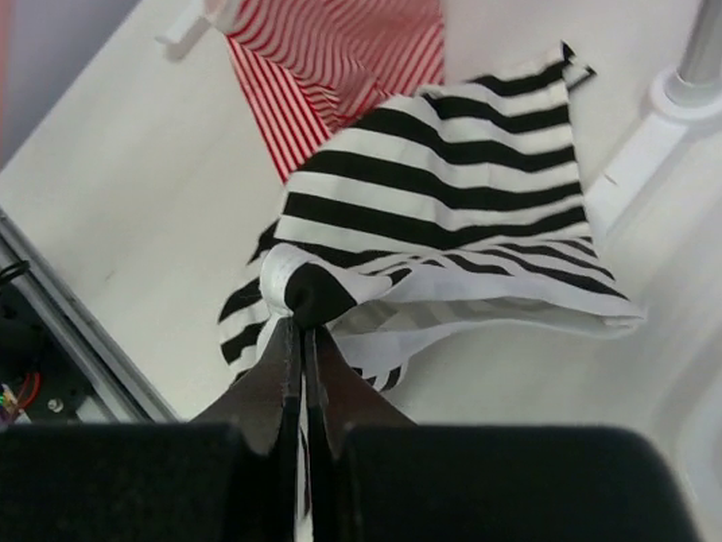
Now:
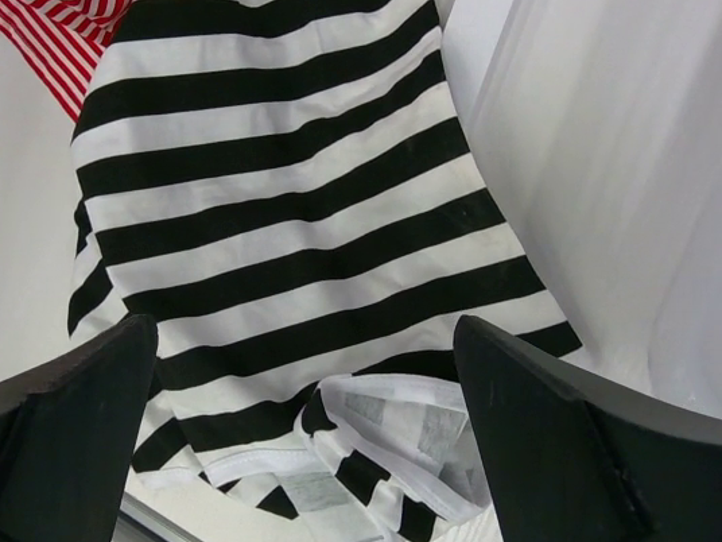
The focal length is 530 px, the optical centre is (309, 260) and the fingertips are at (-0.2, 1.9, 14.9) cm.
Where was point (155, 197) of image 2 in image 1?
[332, 232]
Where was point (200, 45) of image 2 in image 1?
[404, 146]
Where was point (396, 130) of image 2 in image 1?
[539, 240]
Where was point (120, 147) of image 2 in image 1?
[324, 192]
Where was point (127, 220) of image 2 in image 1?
[305, 239]
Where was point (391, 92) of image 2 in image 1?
[535, 223]
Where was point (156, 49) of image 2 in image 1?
[376, 139]
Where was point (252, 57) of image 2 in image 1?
[435, 168]
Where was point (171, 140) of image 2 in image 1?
[361, 200]
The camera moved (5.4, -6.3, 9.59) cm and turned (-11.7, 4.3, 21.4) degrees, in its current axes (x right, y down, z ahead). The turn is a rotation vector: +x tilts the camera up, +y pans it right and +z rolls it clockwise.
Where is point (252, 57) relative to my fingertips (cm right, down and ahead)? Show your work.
In image 1: (435, 168)
Lens distortion: small
Corrected for the turn = (435, 168) rotated by (11.7, -4.3, -21.4) degrees = (336, 20)
Shift in x = 336 − 252 = 84 px
Pixels from centre = 336 − 309 = 27 px
Depth = (focal length × move right − pixels from centre × move ahead) / shift = (530 × 5.4 − 27 × 9.59) / 84 = (2862 − 258.93) / 84 = 2603.07 / 84 = 31.0 cm
Right of the camera = (x − centre x) × depth / focal length = (252 − 309) × 31.0 / 530 = -3.3 cm
Down from the camera = (y − centre y) × depth / focal length = (57 − 260) × 31.0 / 530 = -11.9 cm
From the fingertips = (right, down, depth) − fingertips = (-3.3, -11.9, 31.0) − (-0.2, 1.9, 14.9) = (-3.1, -13.8, 16.1) cm
Would the fingertips close on that exact spot? no
